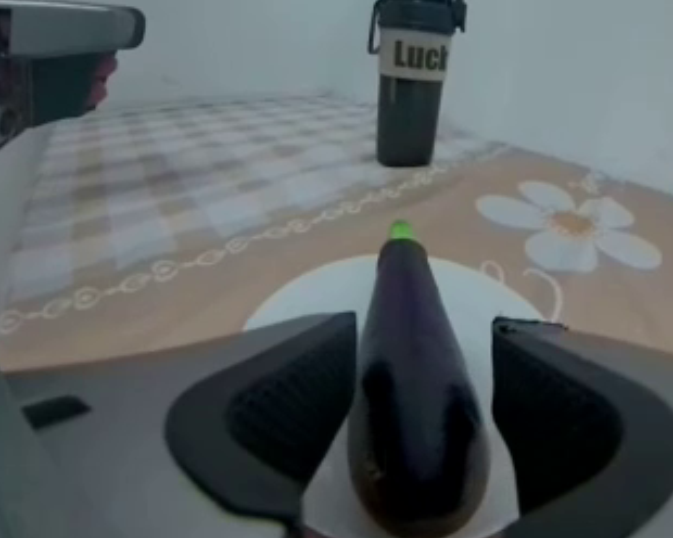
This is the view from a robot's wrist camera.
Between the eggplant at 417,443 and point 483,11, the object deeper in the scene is point 483,11.
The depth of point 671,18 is 18.4 centimetres.
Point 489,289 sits 18.9 centimetres from the camera.
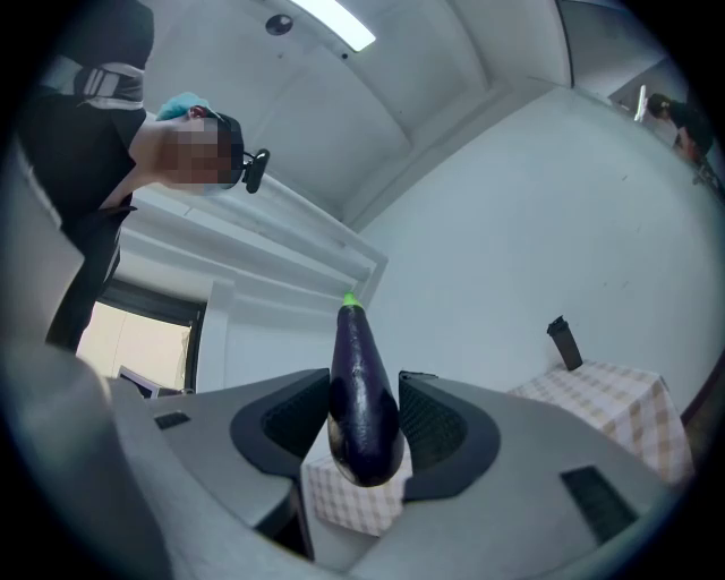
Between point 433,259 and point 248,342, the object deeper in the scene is point 433,259.
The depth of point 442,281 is 102.1 centimetres.
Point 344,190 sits 209.3 centimetres from the camera.
